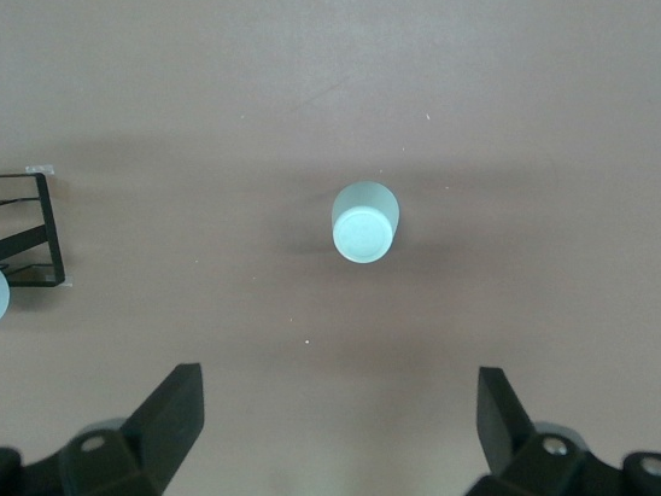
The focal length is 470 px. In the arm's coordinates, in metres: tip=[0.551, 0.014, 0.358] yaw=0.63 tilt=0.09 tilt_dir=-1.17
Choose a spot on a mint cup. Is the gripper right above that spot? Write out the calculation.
Mint cup: pixel (367, 222)
Where the gripper would land: (367, 212)
Offset right in the picture: about 0.000 m
Offset up in the picture: about -0.010 m
Picture right, in the arm's axes = (cos(yaw), sin(yaw)) = (cos(0.63), sin(0.63)) = (0.808, 0.589)
Picture up, in the arm's axes = (-sin(yaw), cos(yaw)) = (-0.589, 0.808)
Move = offset right * picture right + offset up * picture up = 0.000 * (0.808, 0.589) + (-0.010) * (-0.589, 0.808) = (0.006, -0.008) m
Target = tip + move = (0.551, 0.014) + (0.006, -0.008) = (0.557, 0.006) m
Length of the move = sqrt(0.006^2 + (-0.008)^2) = 0.010 m
Lined up (within 0.02 m)? 0.010 < 0.02, so yes
